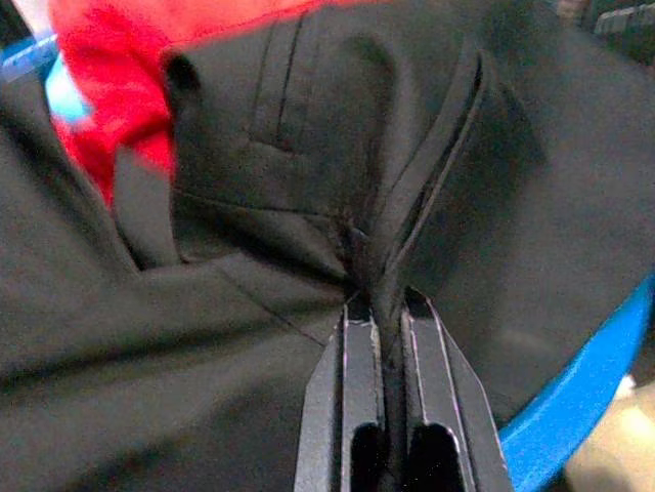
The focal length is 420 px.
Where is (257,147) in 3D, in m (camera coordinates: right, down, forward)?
(-0.019, -0.026, 0.107)

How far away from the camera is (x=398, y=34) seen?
0.101 metres

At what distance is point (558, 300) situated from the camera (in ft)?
0.361

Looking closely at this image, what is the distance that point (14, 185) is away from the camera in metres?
0.138

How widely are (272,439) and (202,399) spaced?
19 mm

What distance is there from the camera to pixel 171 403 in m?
0.097

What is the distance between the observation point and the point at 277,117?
10.4cm

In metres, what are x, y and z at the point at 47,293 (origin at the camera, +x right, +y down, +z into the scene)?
(-0.085, 0.014, 0.125)

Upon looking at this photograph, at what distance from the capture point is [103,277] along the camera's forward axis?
0.413 feet

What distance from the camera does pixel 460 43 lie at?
0.363ft

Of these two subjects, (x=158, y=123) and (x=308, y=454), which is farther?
(x=158, y=123)

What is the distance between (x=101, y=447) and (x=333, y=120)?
92mm

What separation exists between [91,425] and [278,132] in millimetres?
83

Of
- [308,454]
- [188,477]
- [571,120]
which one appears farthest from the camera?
[571,120]

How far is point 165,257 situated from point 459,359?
0.088 m

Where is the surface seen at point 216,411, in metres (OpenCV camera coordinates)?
(-0.026, 0.037, 0.095)

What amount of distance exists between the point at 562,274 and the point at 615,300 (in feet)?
0.045

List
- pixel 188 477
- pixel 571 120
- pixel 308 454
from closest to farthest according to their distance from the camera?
1. pixel 308 454
2. pixel 188 477
3. pixel 571 120

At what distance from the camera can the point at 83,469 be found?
9.1cm

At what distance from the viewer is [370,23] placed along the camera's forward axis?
10.0 cm

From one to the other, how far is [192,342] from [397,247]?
5.9 cm

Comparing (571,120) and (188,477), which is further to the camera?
(571,120)

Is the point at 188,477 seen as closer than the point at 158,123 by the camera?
Yes
